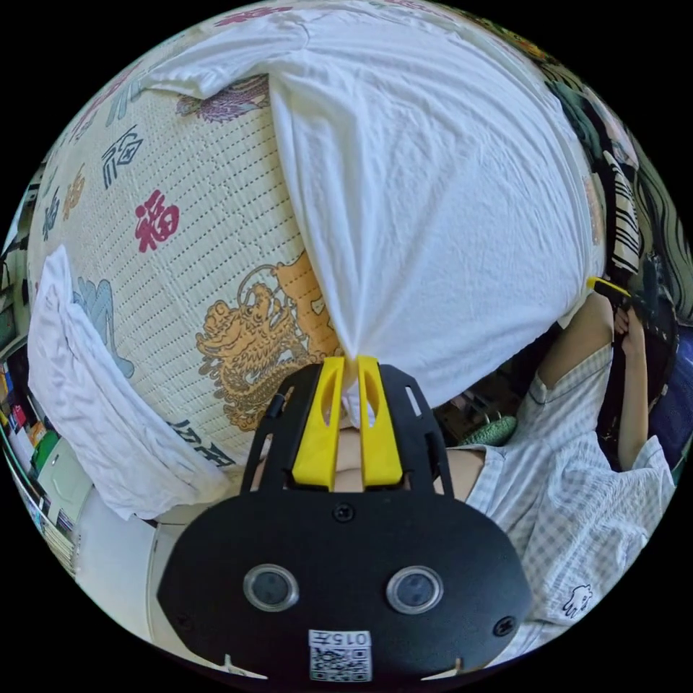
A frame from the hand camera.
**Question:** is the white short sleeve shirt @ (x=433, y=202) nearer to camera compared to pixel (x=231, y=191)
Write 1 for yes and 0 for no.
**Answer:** 0

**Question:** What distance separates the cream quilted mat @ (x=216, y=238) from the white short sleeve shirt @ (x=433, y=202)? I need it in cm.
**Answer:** about 19.0 centimetres

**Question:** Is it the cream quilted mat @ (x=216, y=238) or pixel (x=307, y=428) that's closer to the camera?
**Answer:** pixel (x=307, y=428)

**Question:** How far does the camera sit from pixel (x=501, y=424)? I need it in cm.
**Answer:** about 34.0 centimetres

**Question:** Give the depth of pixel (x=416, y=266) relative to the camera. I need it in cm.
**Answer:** about 17.0 centimetres

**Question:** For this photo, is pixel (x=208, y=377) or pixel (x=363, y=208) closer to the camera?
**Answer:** pixel (x=363, y=208)

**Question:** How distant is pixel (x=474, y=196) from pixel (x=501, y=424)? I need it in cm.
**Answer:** about 41.1 centimetres

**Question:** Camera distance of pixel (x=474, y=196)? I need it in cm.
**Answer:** about 14.6 centimetres

